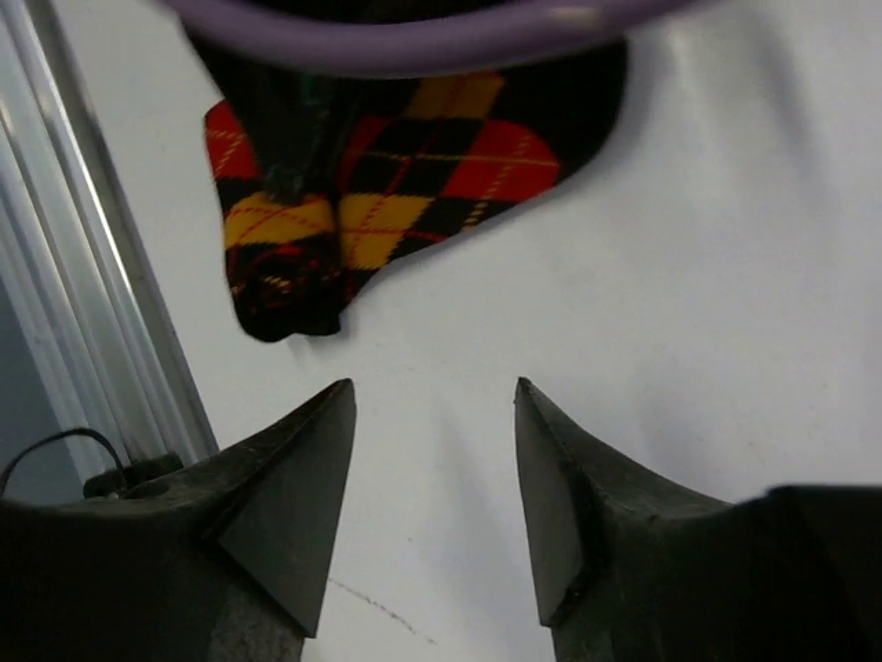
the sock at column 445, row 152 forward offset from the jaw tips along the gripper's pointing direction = 11.1 centimeters
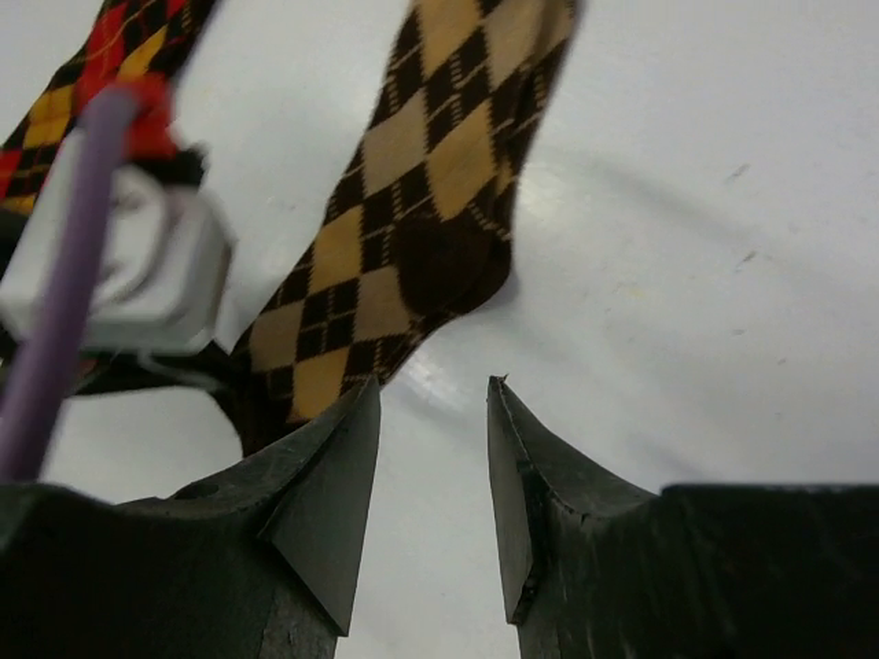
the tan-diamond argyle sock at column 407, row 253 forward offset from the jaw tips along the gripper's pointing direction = 11.5 centimeters
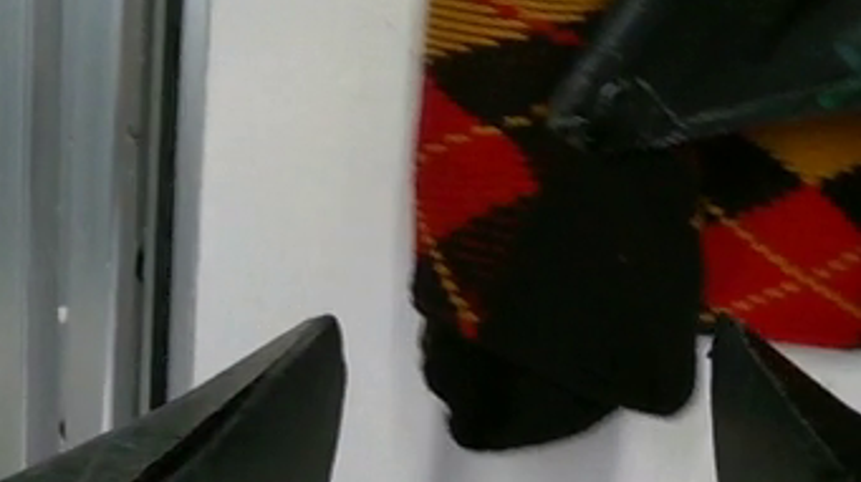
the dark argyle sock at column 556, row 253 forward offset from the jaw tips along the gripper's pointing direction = 2.7 centimeters
